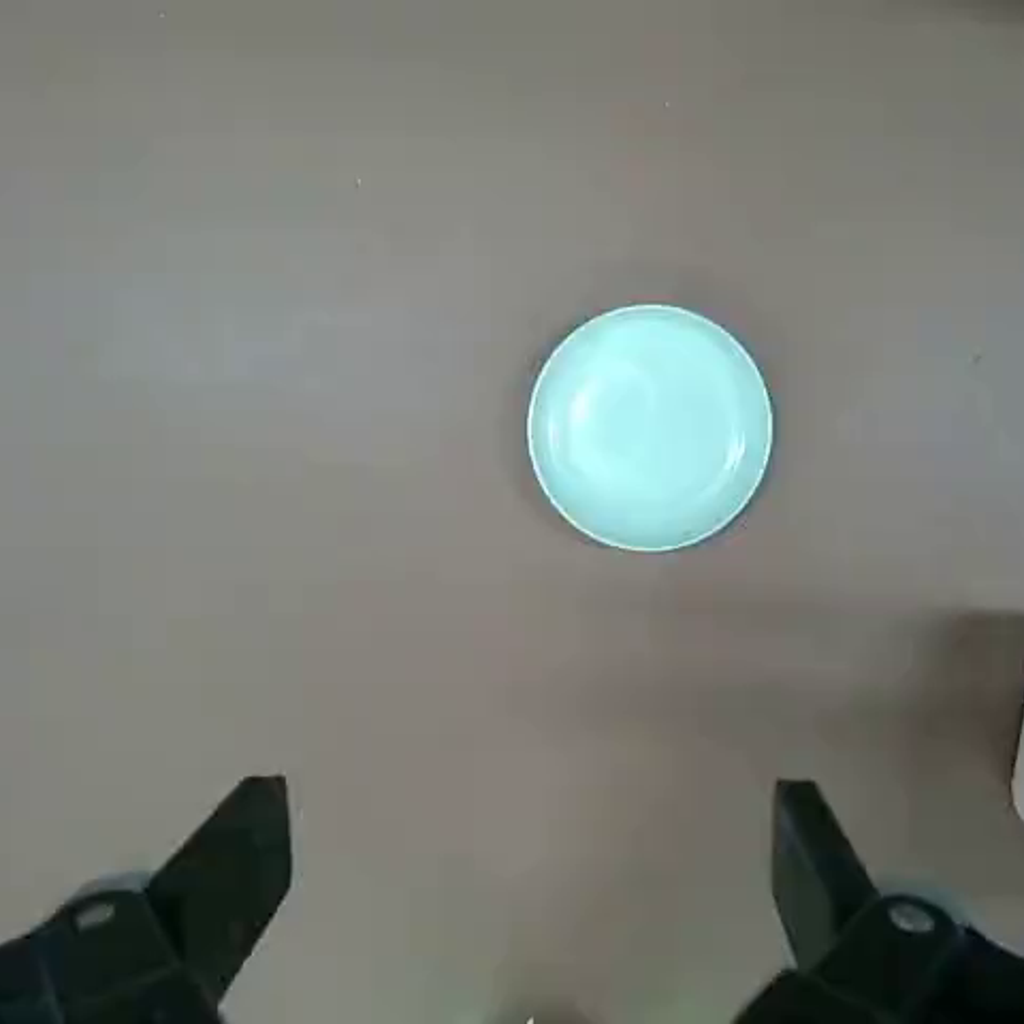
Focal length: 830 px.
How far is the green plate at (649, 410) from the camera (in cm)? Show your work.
Actual size ≈ 20.0 cm
Edges: (649, 306), (649, 551)
Apparent size = 551 - 306 = 245 px
Distance = focal length * actual size / apparent size = 830 * 20.0 / 245 = 67.8 cm
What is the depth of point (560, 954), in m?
0.735
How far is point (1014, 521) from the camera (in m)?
0.716
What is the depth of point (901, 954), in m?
0.089
